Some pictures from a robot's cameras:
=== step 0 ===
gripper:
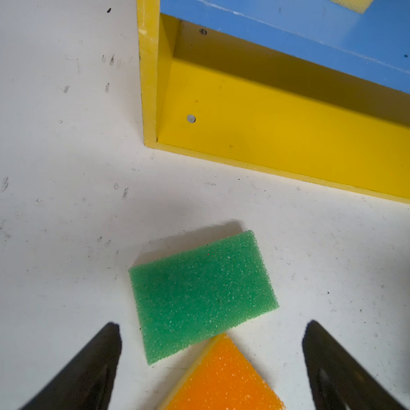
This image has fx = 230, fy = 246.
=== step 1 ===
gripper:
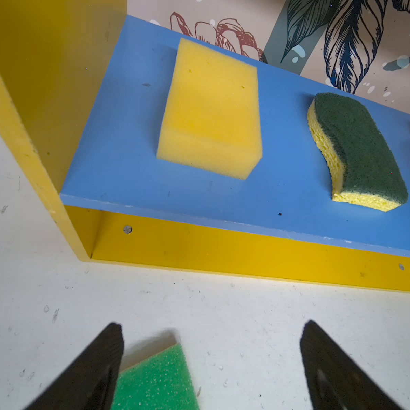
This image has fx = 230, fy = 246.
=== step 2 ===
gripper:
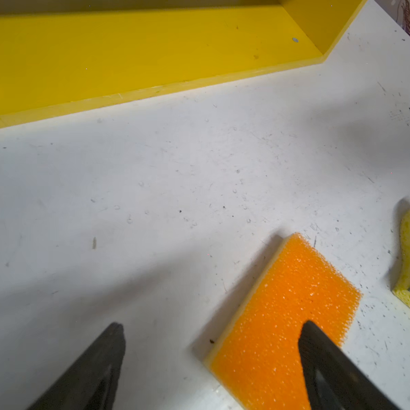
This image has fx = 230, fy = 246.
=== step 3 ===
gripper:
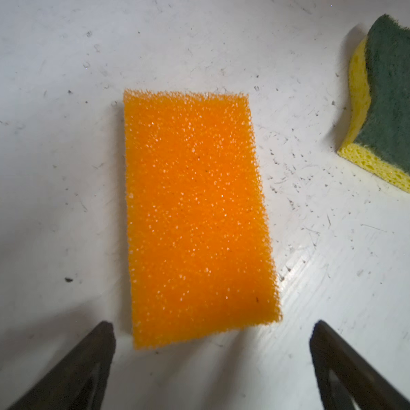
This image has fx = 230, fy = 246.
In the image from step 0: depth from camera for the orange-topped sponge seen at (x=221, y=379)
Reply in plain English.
The orange-topped sponge seen at (x=221, y=379) sits 6.8 inches from the camera.
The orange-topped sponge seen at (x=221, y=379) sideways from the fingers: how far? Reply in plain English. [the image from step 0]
The horizontal offset in the image from the tool tip to the orange-topped sponge seen at (x=221, y=379) is 0.4 inches right.
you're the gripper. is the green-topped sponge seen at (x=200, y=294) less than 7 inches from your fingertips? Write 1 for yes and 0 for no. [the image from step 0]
1
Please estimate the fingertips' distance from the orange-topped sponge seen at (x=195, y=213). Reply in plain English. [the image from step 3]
The orange-topped sponge seen at (x=195, y=213) sits 1.9 inches from the gripper's fingertips.
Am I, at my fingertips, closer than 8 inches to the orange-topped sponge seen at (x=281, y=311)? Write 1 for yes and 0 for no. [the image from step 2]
1
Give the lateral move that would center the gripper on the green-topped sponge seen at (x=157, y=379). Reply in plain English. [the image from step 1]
The left/right displacement of the green-topped sponge seen at (x=157, y=379) relative to the tool tip is 1.9 inches left.
